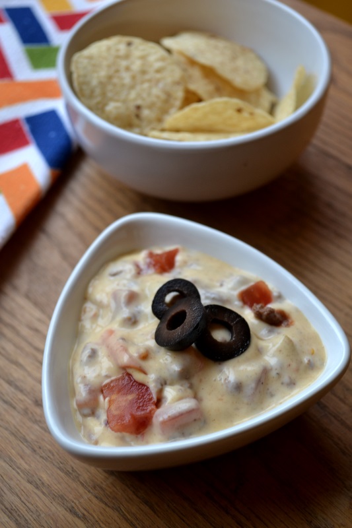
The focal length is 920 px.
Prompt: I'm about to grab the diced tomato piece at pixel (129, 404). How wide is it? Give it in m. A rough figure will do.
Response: I'd put it at 0.02 m.

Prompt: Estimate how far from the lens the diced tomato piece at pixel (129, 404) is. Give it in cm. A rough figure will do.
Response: I'd estimate 34 cm.

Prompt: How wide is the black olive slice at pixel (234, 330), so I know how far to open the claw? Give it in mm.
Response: About 20 mm, judging by the image.

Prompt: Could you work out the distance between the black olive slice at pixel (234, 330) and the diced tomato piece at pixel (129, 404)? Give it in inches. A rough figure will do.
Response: I get 2 in.

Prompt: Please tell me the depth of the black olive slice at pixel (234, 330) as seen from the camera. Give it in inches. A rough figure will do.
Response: Its depth is about 14 in.

